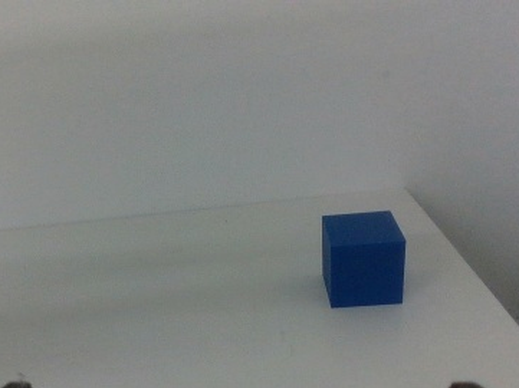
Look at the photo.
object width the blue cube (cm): 5
